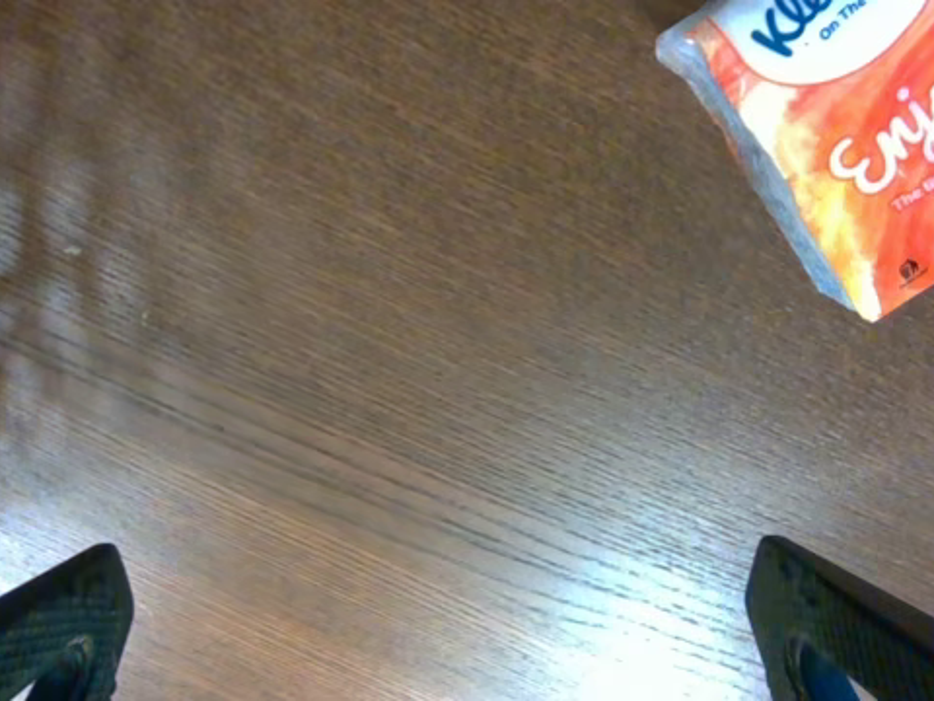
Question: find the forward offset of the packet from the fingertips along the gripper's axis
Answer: 53 millimetres.

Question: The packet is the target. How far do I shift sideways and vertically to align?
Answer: Right: 82 millimetres, then up: 62 millimetres.

